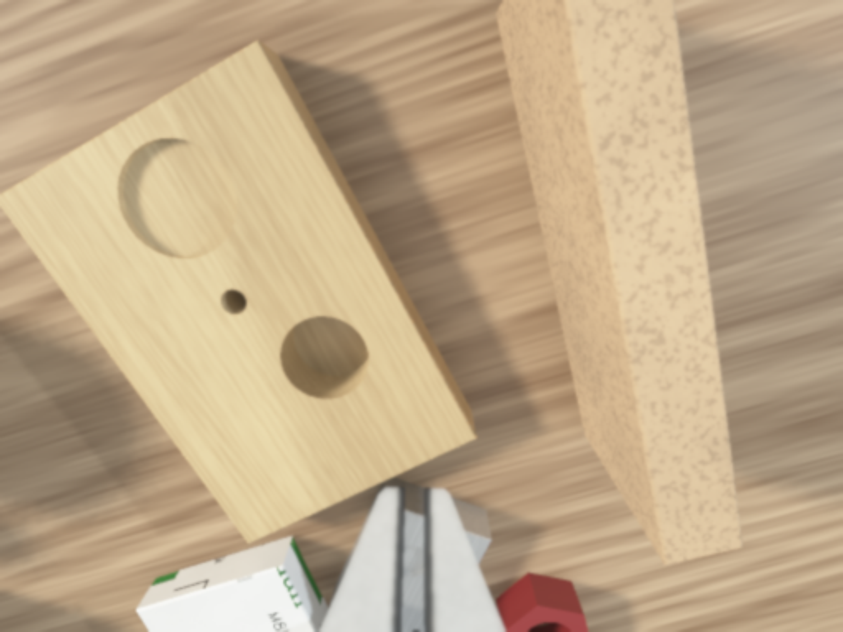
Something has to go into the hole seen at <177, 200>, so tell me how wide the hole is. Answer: 41 millimeters
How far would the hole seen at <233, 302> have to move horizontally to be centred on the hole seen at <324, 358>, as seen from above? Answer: 39 millimeters
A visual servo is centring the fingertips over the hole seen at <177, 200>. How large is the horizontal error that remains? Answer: 90 millimeters
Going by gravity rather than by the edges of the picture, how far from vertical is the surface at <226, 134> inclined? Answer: 90°
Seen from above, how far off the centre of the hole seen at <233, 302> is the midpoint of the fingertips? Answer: 66 millimeters
